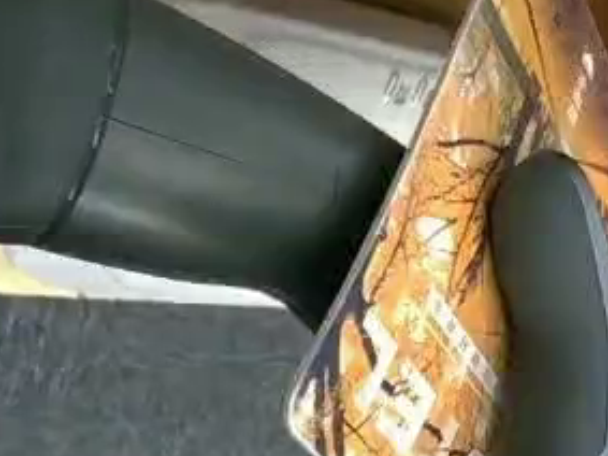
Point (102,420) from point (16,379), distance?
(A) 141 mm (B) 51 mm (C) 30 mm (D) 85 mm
(A) 141 mm
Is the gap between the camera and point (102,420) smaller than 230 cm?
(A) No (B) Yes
(B) Yes
